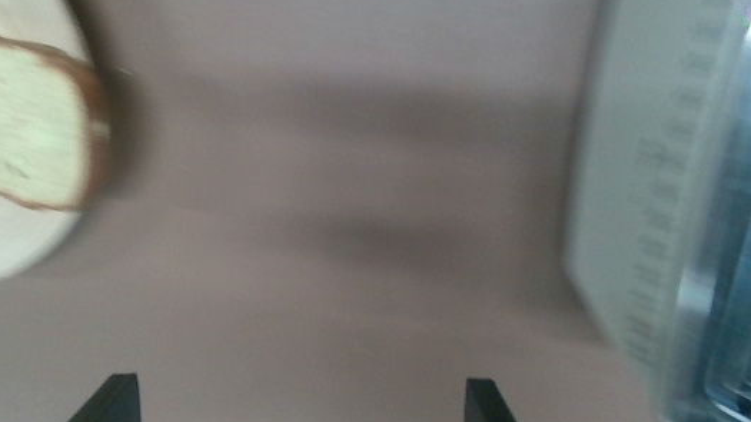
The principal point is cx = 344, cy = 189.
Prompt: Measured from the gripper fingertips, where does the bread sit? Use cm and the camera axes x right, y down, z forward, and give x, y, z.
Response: (-20.9, -10.1, 21.8)

